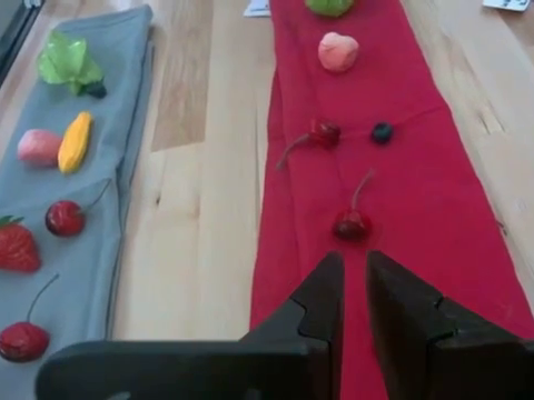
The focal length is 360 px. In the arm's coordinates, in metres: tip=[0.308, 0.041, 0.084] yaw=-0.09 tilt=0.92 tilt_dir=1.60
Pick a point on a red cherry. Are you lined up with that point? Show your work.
Red cherry: at (65, 215)
Spot straight below the gripper: (365, 329)
Error right in the picture ~ -0.197 m
Error up in the picture ~ 0.077 m
Picture right, in the arm's axes = (cos(yaw), sin(yaw)) = (cos(-0.09), sin(-0.09)) = (0.996, -0.090)
Picture up, in the arm's axes = (-sin(yaw), cos(yaw)) = (0.090, 0.996)
Move = error right * picture right + error up * picture up = -0.197 * (0.996, -0.090) + 0.077 * (0.090, 0.996) = (-0.189, 0.094) m
Target = tip + move = (0.308, 0.041) + (-0.189, 0.094) = (0.119, 0.135) m
Length of the move = sqrt((-0.189)**2 + 0.094**2) = 0.211 m
Lined up (within 0.02 m)? 0.211 >= 0.02, so no
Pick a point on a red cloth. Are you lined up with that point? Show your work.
Red cloth: at (423, 201)
Spot straight below the gripper: (365, 329)
Error right in the picture ~ 0.040 m
Error up in the picture ~ 0.075 m
Picture right, in the arm's axes = (cos(yaw), sin(yaw)) = (cos(-0.09), sin(-0.09)) = (0.996, -0.090)
Picture up, in the arm's axes = (-sin(yaw), cos(yaw)) = (0.090, 0.996)
Move = error right * picture right + error up * picture up = 0.040 * (0.996, -0.090) + 0.075 * (0.090, 0.996) = (0.047, 0.071) m
Target = tip + move = (0.308, 0.041) + (0.047, 0.071) = (0.355, 0.112) m
Length of the move = sqrt(0.047**2 + 0.071**2) = 0.085 m
Lined up (within 0.02 m)? 0.085 >= 0.02, so no
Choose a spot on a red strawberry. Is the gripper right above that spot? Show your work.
Red strawberry: at (5, 245)
Spot straight below the gripper: (365, 329)
Error right in the picture ~ -0.228 m
Error up in the picture ~ 0.055 m
Picture right, in the arm's axes = (cos(yaw), sin(yaw)) = (cos(-0.09), sin(-0.09)) = (0.996, -0.090)
Picture up, in the arm's axes = (-sin(yaw), cos(yaw)) = (0.090, 0.996)
Move = error right * picture right + error up * picture up = -0.228 * (0.996, -0.090) + 0.055 * (0.090, 0.996) = (-0.222, 0.075) m
Target = tip + move = (0.308, 0.041) + (-0.222, 0.075) = (0.086, 0.116) m
Length of the move = sqrt((-0.222)**2 + 0.075**2) = 0.234 m
Lined up (within 0.02 m)? 0.234 >= 0.02, so no
